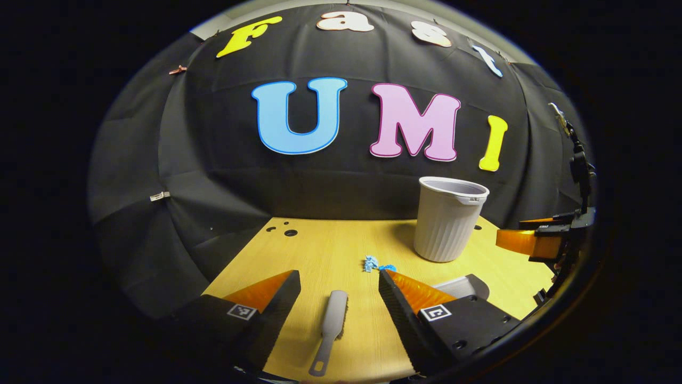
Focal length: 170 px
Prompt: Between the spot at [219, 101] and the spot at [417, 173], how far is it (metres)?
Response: 0.898 metres or so.

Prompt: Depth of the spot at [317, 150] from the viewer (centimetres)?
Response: Maybe 59.3 centimetres.

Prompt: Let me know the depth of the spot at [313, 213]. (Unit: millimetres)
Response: Depth: 752 millimetres.

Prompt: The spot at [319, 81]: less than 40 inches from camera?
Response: yes

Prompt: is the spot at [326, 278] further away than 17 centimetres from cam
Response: yes

